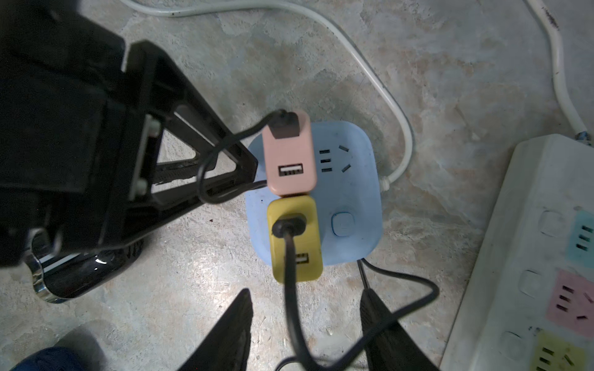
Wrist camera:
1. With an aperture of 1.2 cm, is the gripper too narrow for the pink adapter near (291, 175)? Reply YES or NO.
YES.
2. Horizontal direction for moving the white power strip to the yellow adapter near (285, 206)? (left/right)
left
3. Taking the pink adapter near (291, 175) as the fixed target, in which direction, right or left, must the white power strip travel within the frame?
left
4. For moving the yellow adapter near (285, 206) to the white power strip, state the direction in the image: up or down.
down
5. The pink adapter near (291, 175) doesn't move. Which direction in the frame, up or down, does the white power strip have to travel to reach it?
up
